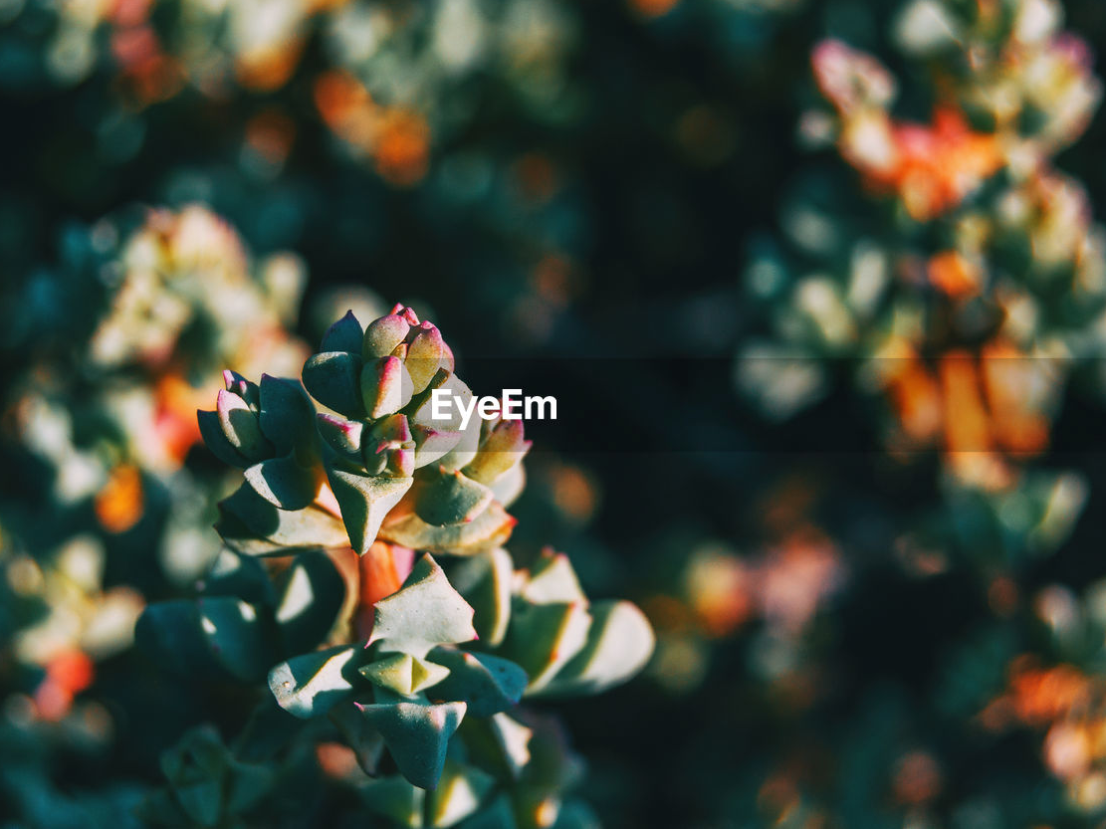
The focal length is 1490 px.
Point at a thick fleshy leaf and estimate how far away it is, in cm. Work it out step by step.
Location: (454, 533)
Edges: (383, 536), (513, 528)
Apparent span = √((513 − 383)² + (536 − 528)²) = 130 px
Physical span ≈ 1.6 cm
Depth = focal length × physical span ÷ apparent span = 1490 × 1.6 ÷ 130 = 18.3 cm
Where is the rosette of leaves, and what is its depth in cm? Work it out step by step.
Location: (401, 683)
Edges: (141, 644), (631, 675)
Apparent span = √((631 − 141)² + (675 − 644)²) = 491 px
Physical span ≈ 6.2 cm
Depth = focal length × physical span ÷ apparent span = 1490 × 6.2 ÷ 491 = 18.8 cm
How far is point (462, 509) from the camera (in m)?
0.173
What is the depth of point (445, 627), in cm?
17.2
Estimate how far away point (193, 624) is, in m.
0.189
